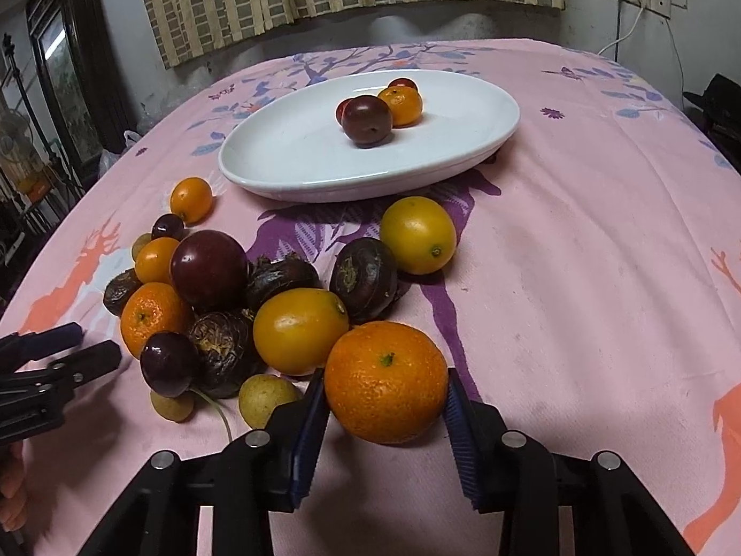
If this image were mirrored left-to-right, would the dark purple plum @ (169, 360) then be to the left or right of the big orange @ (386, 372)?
right
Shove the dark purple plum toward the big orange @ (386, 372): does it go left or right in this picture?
right
